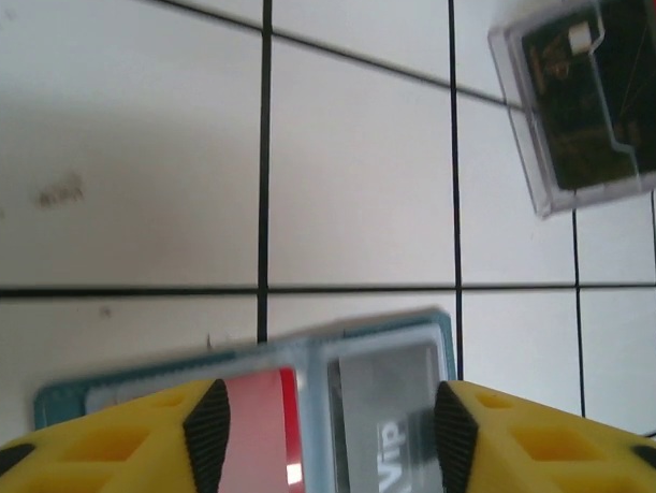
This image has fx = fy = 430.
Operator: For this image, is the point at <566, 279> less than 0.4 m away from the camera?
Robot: yes
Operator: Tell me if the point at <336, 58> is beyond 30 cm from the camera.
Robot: no
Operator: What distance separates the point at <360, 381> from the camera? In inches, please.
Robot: 6.7
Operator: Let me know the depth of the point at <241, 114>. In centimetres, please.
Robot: 15.6
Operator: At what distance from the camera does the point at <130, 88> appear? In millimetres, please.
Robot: 138
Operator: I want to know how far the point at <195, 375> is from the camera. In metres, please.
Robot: 0.140
